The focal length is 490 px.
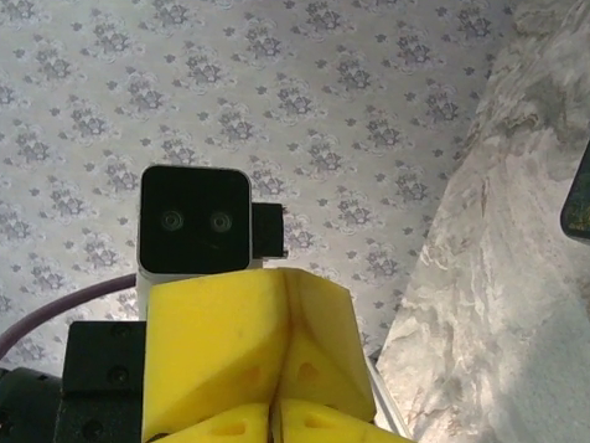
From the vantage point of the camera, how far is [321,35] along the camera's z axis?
65.3 centimetres

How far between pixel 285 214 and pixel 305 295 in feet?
1.95

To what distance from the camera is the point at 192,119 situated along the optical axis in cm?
65.8

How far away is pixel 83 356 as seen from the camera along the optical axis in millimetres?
146

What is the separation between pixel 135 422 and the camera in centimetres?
14.2

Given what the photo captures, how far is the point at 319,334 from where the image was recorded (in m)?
0.09

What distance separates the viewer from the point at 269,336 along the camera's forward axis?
8.5 centimetres

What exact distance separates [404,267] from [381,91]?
247mm

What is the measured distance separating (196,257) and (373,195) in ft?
1.74

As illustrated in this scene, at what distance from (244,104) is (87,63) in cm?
21.7

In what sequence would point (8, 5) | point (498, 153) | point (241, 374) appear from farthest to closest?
point (8, 5), point (498, 153), point (241, 374)

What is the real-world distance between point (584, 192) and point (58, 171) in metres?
0.63

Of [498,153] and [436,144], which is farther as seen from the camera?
[436,144]

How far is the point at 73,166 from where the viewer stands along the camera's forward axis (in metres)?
0.66

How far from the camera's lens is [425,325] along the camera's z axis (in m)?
0.57

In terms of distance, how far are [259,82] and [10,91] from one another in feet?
1.11

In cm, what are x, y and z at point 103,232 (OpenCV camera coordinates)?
(-27.2, 1.6, 67.3)

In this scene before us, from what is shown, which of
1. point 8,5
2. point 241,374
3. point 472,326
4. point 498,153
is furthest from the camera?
point 8,5

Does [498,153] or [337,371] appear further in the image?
[498,153]

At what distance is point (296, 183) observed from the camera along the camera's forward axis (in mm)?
679

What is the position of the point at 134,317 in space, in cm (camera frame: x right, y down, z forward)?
(-23.5, 14.0, 69.1)

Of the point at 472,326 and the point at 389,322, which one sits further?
the point at 389,322

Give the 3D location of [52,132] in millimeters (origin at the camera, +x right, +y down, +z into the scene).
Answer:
(-332, -122, 649)
